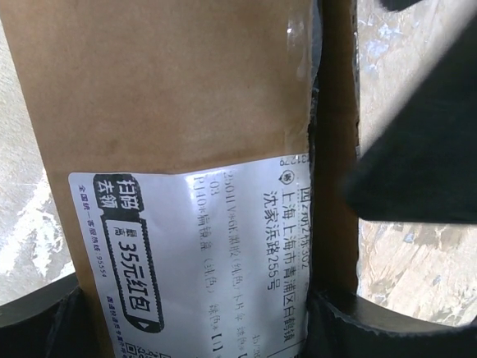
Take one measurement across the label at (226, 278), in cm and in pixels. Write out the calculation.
Physical size ~ 5.8 cm
Opposite edges: (98, 289), (309, 272)
Size in the image = sqrt((309 - 98)**2 + (289 - 272)**2) = 212 px
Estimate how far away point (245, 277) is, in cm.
7.9
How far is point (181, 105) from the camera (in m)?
0.065
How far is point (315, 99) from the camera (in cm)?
7.6
